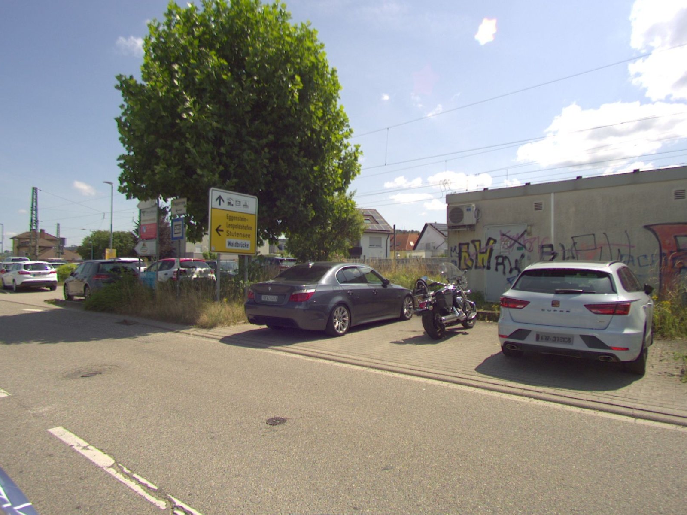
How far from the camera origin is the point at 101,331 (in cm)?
924

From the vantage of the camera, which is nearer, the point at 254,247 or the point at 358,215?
the point at 254,247

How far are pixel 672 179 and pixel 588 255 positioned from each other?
7.74 feet

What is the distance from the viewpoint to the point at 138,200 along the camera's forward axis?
1135cm

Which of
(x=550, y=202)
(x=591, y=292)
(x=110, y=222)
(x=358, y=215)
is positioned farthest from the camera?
(x=110, y=222)

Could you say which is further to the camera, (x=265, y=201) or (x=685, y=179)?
(x=265, y=201)

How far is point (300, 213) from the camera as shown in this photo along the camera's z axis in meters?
12.3

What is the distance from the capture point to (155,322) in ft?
34.0

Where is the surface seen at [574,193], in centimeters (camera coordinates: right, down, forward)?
(600, -163, 1141)

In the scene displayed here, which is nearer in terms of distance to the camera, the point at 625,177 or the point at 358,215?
the point at 625,177

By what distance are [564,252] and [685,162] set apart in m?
3.14

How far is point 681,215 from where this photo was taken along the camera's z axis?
997 cm

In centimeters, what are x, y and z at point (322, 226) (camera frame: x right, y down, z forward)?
(-68, -94, 1343)

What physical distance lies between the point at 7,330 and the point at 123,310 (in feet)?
8.85

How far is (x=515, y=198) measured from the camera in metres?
12.3

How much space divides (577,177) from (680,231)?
98.3 inches

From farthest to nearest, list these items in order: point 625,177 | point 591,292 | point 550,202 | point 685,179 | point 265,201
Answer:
point 265,201 > point 550,202 > point 625,177 > point 685,179 > point 591,292

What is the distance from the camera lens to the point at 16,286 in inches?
792

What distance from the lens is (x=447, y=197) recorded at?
537 inches

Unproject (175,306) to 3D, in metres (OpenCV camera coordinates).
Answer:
(-4.29, 1.20, 10.74)

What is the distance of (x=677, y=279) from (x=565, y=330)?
680 cm

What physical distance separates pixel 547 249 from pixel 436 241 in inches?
2248

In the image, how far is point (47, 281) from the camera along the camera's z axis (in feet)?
67.6
